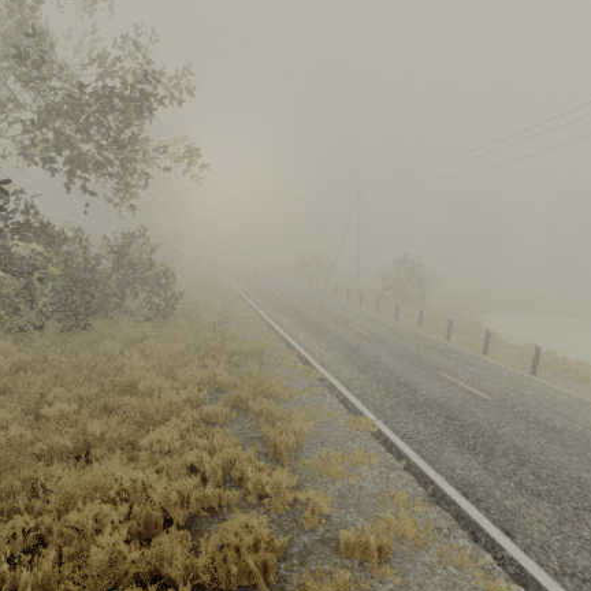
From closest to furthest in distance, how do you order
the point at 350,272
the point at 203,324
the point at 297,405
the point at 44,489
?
the point at 44,489
the point at 297,405
the point at 203,324
the point at 350,272

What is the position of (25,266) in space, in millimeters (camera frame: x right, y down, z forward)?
(-8199, -843, 13090)

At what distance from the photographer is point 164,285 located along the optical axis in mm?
17547

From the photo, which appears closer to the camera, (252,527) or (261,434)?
(252,527)

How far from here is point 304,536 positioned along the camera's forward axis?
17.5 feet

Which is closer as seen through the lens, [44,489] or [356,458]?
[44,489]

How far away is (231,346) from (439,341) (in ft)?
32.6

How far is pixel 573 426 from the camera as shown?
9.75m

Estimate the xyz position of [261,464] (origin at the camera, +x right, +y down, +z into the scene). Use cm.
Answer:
(-52, 261, 655)

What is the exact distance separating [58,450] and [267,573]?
3.66m

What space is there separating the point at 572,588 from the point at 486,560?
883mm

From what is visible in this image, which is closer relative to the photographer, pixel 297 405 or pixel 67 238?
pixel 297 405

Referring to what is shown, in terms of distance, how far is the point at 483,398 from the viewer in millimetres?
11024

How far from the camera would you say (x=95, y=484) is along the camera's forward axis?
5650 millimetres

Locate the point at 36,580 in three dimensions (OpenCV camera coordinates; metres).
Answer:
(-2.54, 2.80, 4.04)

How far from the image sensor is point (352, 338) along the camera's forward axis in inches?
674

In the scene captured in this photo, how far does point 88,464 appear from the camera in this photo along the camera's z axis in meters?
6.76

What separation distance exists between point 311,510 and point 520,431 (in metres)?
5.72

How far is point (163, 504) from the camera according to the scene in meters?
5.25

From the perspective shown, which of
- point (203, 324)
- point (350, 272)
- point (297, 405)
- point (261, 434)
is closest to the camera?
point (261, 434)

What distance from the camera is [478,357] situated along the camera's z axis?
54.2 feet
